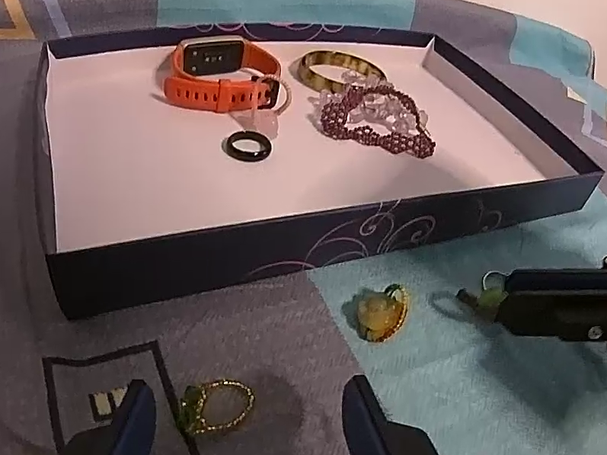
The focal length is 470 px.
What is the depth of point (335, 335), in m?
0.160
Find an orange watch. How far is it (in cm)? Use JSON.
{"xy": [222, 80], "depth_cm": 23.2}
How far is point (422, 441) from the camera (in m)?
0.088
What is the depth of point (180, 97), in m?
0.239
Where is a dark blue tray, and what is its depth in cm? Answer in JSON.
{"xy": [321, 251], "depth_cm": 17.0}
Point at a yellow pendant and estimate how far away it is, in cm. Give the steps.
Pixel: (382, 312)
Opposite edges: (354, 320), (409, 309)
Apparent size = √((409 - 354)² + (320 - 309)²) = 56 px
Real size ≈ 2.0 cm
Depth = focal length · real size / apparent size = 470 · 2.0 / 56 = 16.8 cm
